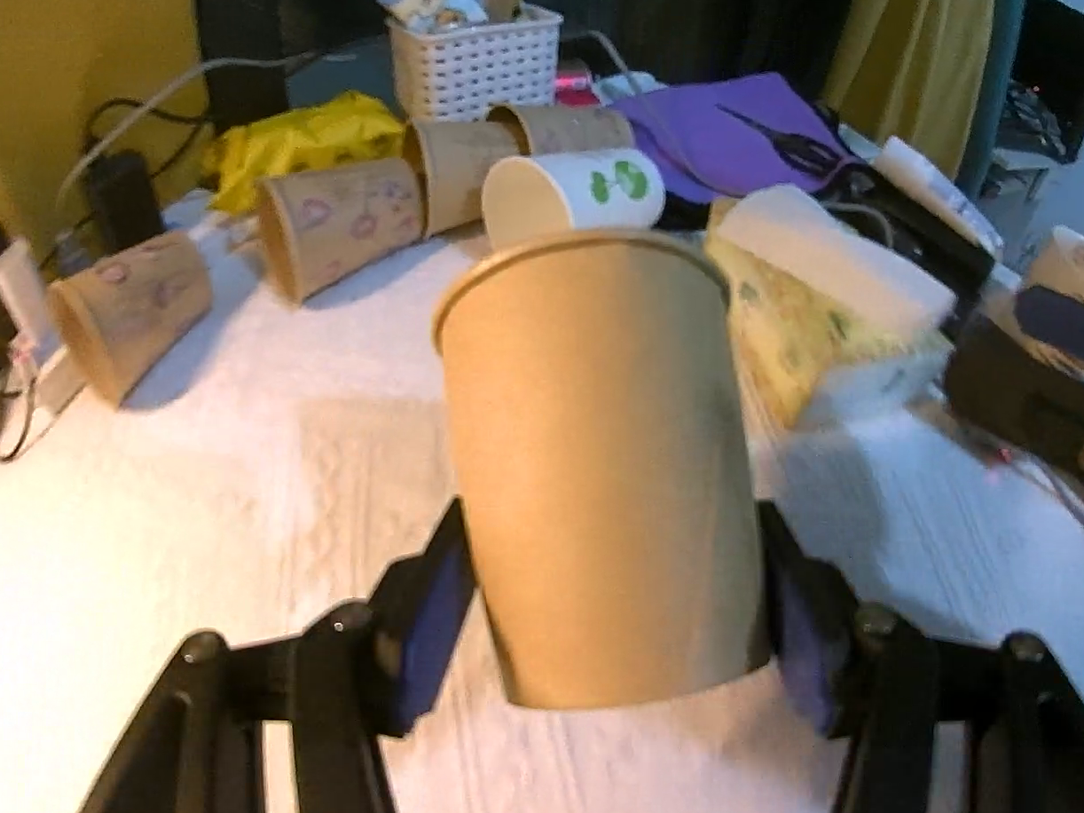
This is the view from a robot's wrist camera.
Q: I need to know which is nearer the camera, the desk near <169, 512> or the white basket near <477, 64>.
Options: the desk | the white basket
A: the desk
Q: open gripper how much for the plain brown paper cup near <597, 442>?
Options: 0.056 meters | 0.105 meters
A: 0.056 meters
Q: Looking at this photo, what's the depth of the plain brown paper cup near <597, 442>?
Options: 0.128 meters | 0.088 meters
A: 0.088 meters
